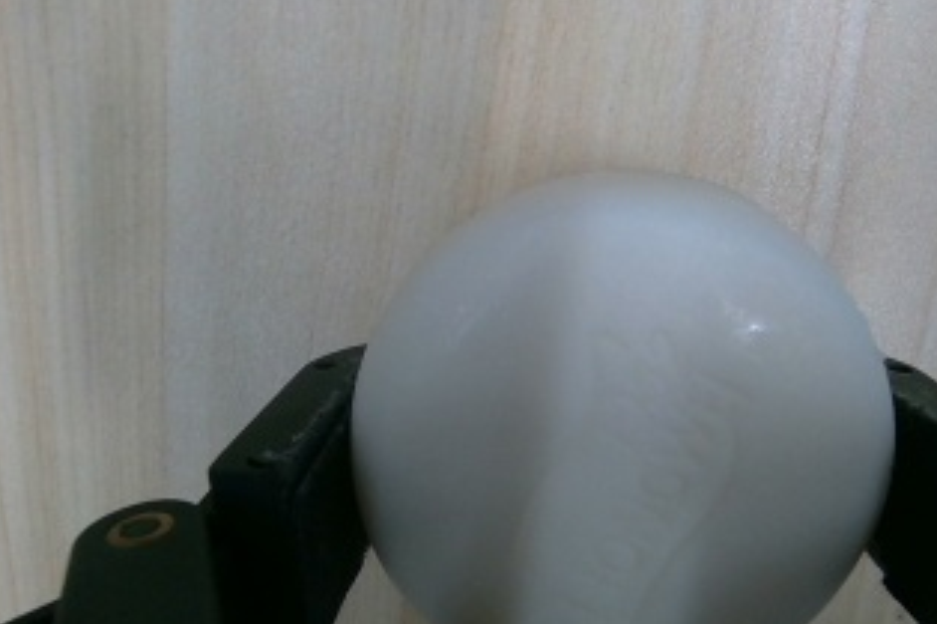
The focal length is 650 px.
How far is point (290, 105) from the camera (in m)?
0.102
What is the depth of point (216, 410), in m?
0.114
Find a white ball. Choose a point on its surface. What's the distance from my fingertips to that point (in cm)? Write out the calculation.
Where the fingertips would meet: at (601, 389), depth ≈ 11.4 cm
White ball: at (622, 410), depth ≈ 6.8 cm
Forward = object depth - fingertip depth = 6.8 - 11.4 = -4.6 cm
Right of the fingertips ≈ -0.2 cm
Down from the fingertips ≈ -0.1 cm
Total distance = sqrt(forward^2 + right^2 + down^2) = sqrt((-4.6)^2 + (-0.2)^2 + (-0.1)^2) = 4.6 cm
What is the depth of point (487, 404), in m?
0.069
